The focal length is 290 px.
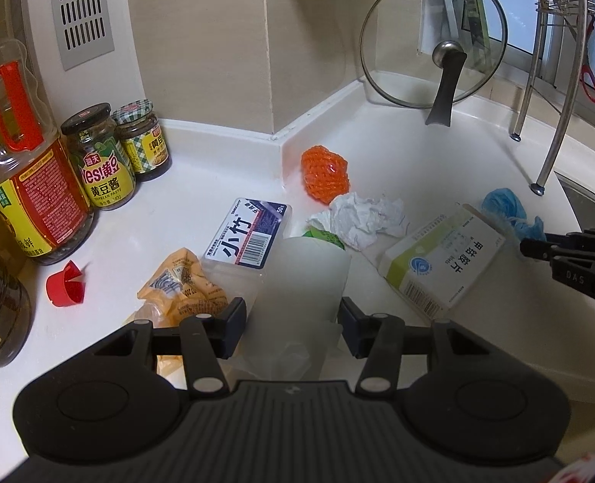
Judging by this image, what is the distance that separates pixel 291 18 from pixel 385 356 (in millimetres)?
307

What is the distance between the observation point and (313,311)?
0.135 m

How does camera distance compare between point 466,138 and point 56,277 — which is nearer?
point 56,277

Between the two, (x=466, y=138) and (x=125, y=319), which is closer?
(x=125, y=319)

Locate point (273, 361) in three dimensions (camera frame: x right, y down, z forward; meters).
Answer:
(-0.011, 0.055, 0.121)

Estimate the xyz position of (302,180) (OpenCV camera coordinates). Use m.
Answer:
(0.006, -0.072, 0.327)

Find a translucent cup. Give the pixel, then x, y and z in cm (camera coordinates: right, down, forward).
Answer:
(299,282), at (0.1, 2.1, 14.3)

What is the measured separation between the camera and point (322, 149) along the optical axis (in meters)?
0.283

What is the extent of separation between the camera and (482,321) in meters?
0.195

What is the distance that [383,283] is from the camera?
0.227m

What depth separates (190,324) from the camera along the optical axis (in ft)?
0.309

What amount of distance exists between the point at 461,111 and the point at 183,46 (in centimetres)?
59.0

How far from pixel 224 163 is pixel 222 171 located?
13 millimetres

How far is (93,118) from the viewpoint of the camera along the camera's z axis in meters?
0.224

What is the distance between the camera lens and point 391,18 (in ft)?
1.540

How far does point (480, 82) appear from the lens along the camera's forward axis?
0.462 metres

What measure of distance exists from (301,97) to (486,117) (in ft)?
1.611

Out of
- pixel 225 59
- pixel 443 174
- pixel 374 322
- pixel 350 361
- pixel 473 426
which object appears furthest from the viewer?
pixel 443 174
